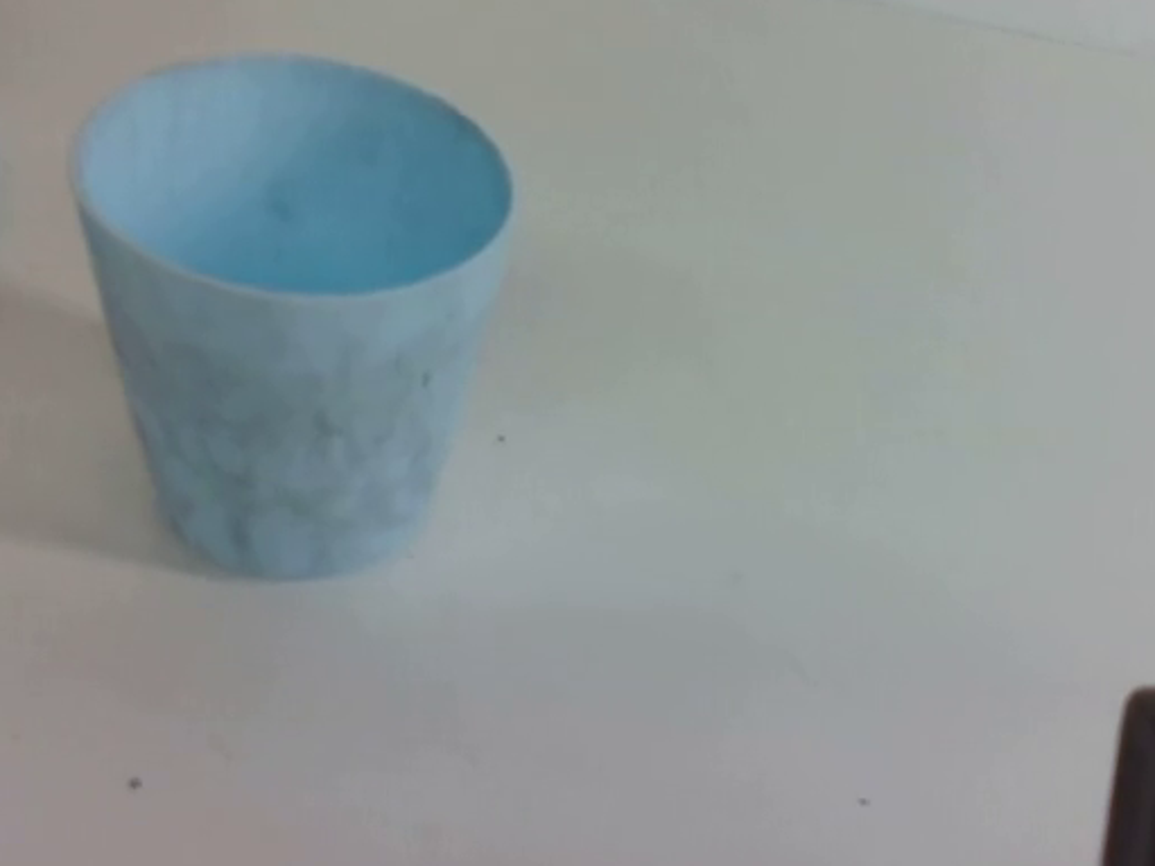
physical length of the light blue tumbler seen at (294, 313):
10.5 centimetres
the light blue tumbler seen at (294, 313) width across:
7.1 centimetres
